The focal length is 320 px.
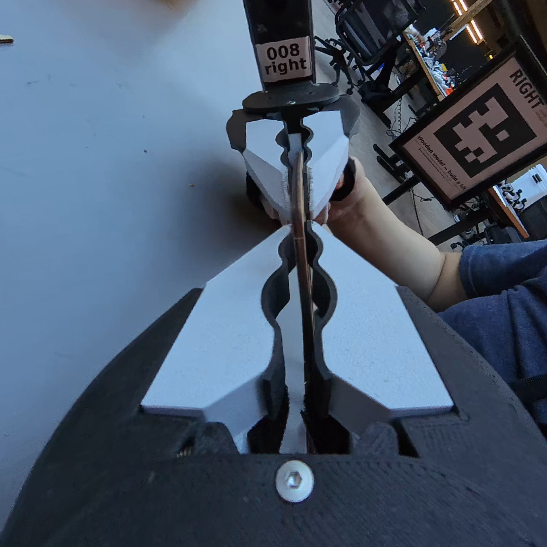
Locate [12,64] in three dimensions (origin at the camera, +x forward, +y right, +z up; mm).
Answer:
(190, -144, 118)

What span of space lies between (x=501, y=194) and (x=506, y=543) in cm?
266.1

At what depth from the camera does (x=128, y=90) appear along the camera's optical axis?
0.784 feet

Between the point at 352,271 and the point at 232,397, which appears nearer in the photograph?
the point at 232,397

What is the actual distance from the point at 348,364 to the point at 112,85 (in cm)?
25.3

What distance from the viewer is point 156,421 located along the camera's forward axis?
0.219 ft

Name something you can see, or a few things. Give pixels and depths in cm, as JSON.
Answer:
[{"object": "grey table", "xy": [93, 162], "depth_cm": 19.8}]

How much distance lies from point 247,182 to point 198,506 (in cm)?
25.8

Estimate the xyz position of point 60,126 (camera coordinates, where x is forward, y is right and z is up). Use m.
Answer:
(0.193, -0.120, 0.085)

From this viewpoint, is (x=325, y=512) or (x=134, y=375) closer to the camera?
(x=325, y=512)

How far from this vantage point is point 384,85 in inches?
145.01

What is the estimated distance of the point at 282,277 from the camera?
0.345 ft

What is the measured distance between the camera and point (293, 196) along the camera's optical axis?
12.9 centimetres

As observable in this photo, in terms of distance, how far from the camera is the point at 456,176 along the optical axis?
0.751 meters

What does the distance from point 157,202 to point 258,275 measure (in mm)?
141

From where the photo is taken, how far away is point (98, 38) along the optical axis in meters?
0.241

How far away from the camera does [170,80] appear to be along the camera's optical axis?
27.5 centimetres
